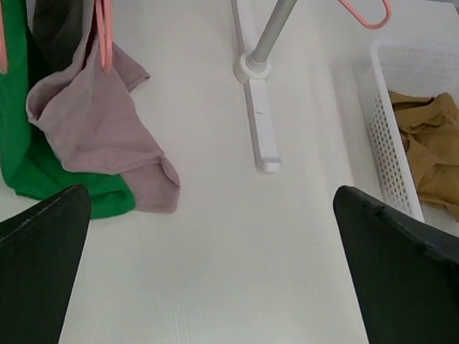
[INFO] the mauve garment at (82, 108) side-to-side offset: Left: 14.6 cm
[INFO] the green garment at (31, 168) horizontal side vs hand: Left
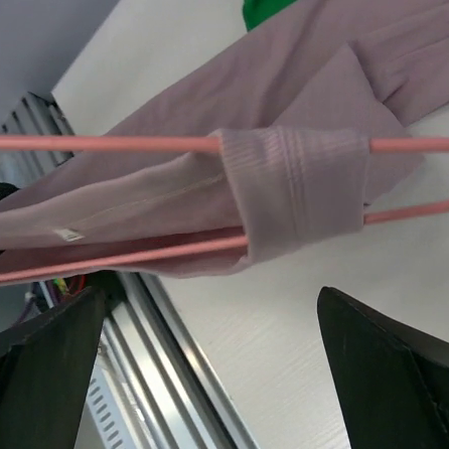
[INFO] the mauve garment at (404, 78) side-to-side offset: Right: 16.1 cm
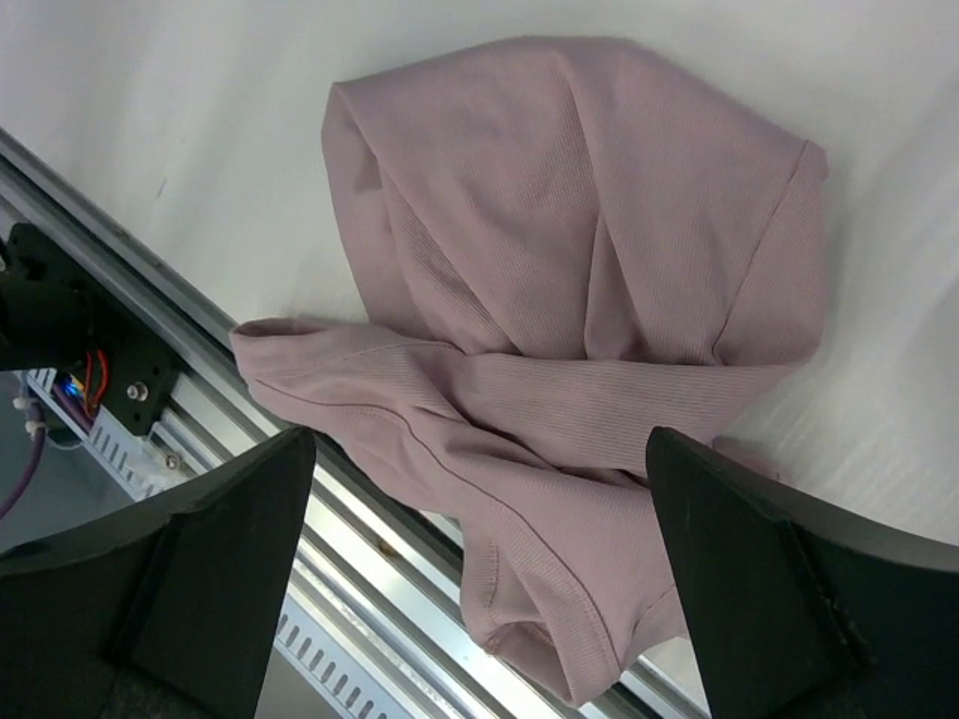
[INFO] the mauve garment at (585, 238) side-to-side offset: Right: 4.9 cm
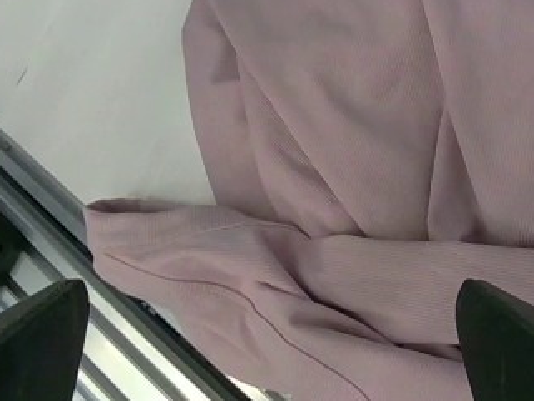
[INFO] the mauve garment at (416, 128) side-to-side offset: Right: 7.1 cm
